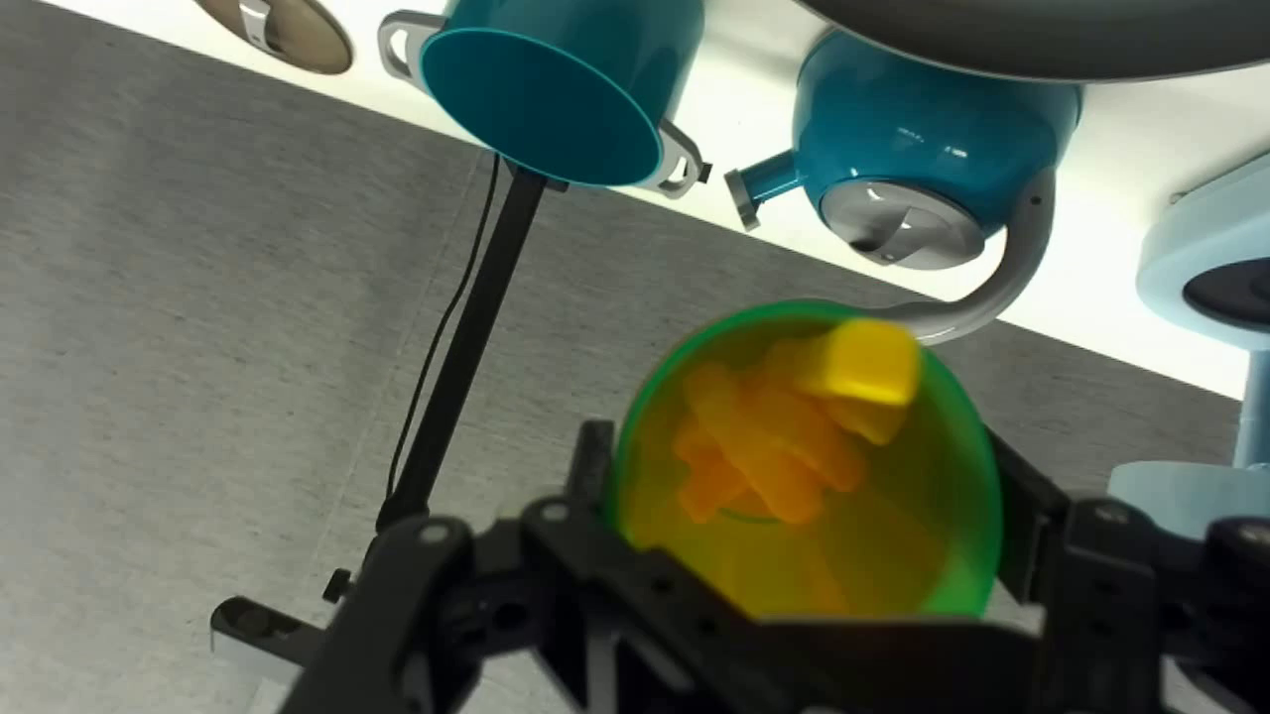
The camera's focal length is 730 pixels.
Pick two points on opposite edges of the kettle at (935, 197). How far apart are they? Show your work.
True size ≈ 12.3 cm
Edges: (773, 156), (1050, 226)
Size in pixels = √((1050 − 773)² + (226 − 156)²) = 286 px
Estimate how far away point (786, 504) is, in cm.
17.1
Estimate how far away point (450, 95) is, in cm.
34.9
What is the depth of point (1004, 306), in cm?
28.6
